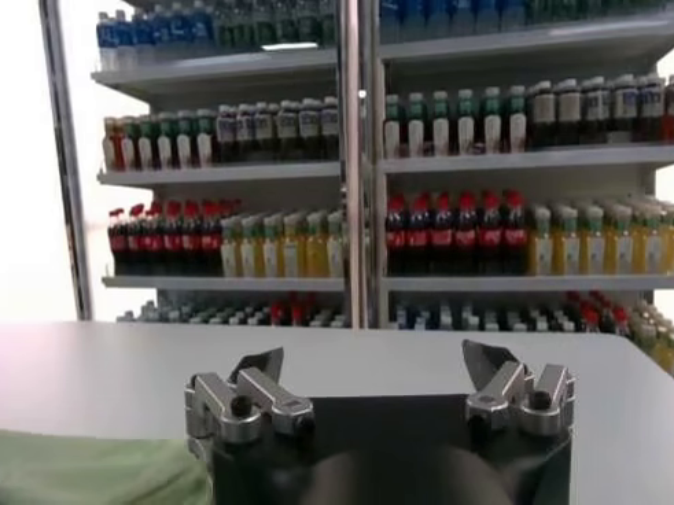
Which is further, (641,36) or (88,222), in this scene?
(88,222)

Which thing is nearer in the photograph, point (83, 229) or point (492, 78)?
point (492, 78)

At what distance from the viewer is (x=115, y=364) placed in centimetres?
60.9

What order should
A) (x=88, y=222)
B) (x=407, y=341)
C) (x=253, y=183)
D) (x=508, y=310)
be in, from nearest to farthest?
(x=407, y=341) → (x=508, y=310) → (x=253, y=183) → (x=88, y=222)

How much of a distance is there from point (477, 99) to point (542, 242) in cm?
45.2

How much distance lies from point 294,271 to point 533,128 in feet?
2.712

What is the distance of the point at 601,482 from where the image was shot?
0.322 m

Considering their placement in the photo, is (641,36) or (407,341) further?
(641,36)

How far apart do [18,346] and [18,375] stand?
5.27 inches

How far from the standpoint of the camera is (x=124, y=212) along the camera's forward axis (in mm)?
1649

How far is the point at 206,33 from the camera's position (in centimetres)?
147.3

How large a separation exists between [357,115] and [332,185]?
1.623 ft

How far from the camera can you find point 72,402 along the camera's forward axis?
0.506 metres

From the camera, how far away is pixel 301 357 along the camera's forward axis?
1.944 ft

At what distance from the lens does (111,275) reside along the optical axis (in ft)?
5.360

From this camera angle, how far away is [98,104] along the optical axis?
7.310 ft

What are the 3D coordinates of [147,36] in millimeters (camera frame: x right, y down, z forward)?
(-616, -705, 1528)

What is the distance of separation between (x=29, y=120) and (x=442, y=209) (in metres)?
2.104

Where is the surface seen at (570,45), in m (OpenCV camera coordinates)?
(0.665, -0.588, 1.255)

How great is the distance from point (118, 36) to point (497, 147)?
50.09 inches

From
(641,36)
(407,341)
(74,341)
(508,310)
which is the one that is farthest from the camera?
(508,310)

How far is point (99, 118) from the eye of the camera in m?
2.235

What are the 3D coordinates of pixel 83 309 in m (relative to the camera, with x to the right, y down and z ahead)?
(-1.280, 0.289, 2.371)
